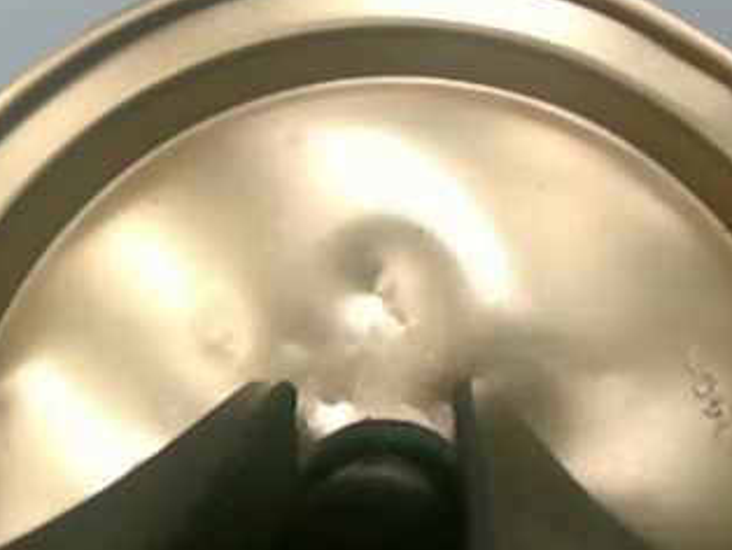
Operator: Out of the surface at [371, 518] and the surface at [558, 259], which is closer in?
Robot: The surface at [371, 518] is nearer.
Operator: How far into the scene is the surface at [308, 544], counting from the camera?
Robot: That's 11 cm.
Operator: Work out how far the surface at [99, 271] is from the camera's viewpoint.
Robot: 15 cm.
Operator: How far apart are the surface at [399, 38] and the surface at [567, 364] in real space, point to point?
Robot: Somewhere around 6 cm.
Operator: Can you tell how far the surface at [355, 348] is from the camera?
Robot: Its depth is about 14 cm.
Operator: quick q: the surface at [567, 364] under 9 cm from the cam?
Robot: no
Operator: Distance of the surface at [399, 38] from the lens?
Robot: That's 14 cm.
